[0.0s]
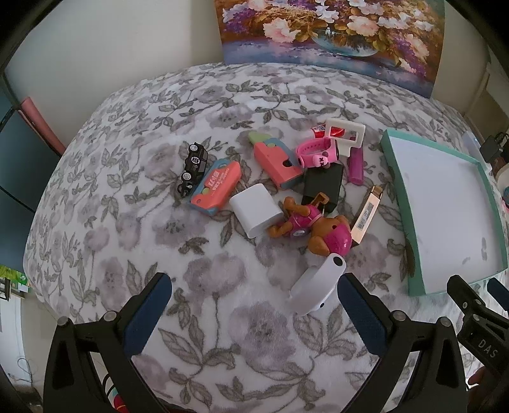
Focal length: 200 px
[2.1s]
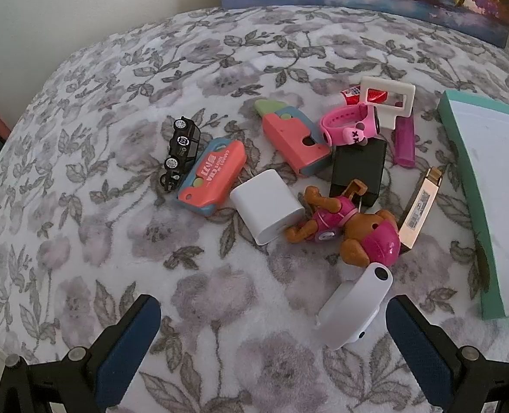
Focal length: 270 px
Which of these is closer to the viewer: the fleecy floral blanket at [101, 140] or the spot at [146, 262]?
the spot at [146, 262]
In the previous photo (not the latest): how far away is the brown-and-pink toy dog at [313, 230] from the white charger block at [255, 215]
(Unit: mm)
58 millimetres
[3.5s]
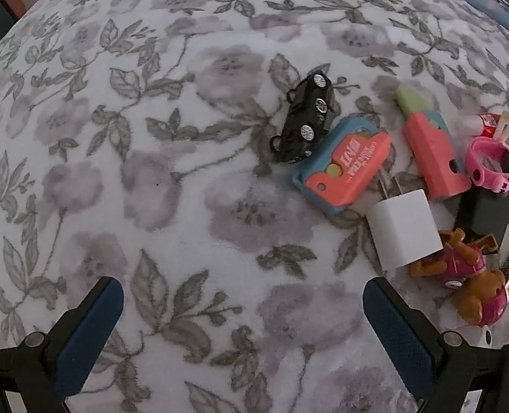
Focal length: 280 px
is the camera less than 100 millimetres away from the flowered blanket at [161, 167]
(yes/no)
no
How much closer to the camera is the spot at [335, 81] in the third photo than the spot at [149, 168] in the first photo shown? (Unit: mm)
53 millimetres
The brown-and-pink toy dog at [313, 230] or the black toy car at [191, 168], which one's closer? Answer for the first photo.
the brown-and-pink toy dog
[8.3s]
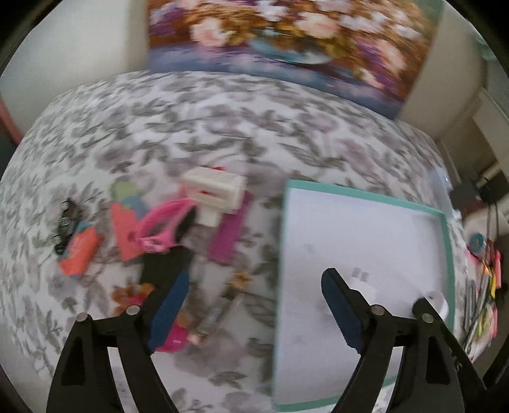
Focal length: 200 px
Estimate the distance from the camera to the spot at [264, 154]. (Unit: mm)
241 millimetres
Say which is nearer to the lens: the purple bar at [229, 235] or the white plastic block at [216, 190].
the white plastic block
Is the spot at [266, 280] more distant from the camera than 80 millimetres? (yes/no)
yes
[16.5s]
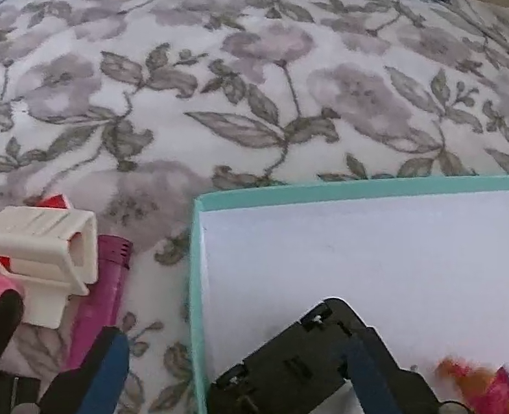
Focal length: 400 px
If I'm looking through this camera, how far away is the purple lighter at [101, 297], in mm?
176 millimetres
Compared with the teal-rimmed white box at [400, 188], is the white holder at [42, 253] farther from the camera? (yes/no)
no
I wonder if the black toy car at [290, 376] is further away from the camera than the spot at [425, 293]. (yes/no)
no
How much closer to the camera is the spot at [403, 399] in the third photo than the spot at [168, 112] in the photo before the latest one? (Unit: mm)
115 millimetres
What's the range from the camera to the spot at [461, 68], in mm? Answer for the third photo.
220 millimetres
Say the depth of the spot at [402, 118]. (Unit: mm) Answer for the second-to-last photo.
348 millimetres
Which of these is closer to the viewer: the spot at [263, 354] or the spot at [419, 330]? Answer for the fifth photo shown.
the spot at [263, 354]
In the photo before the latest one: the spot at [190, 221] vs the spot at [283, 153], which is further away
the spot at [283, 153]
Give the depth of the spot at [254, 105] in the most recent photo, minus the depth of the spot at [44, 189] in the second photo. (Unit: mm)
-38 millimetres
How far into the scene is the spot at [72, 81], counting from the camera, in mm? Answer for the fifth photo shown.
255 millimetres
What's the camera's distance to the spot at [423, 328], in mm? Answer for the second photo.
71 millimetres
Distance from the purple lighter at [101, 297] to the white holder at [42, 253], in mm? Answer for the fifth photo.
43 millimetres
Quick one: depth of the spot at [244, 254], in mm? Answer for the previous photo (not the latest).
193 millimetres
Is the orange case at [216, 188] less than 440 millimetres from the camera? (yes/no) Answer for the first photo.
yes
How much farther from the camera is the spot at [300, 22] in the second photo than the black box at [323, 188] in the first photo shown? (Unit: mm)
157 millimetres
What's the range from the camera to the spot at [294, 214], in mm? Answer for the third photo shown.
186 millimetres
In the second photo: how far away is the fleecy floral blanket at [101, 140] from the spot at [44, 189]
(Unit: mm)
115 millimetres
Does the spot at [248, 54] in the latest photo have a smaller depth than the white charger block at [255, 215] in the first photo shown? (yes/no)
no
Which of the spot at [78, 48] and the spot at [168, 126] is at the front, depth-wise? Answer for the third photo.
the spot at [168, 126]
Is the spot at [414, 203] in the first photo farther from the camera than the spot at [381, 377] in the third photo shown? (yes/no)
yes
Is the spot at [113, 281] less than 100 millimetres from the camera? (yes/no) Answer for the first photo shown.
no
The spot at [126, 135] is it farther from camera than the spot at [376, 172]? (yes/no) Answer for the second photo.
yes
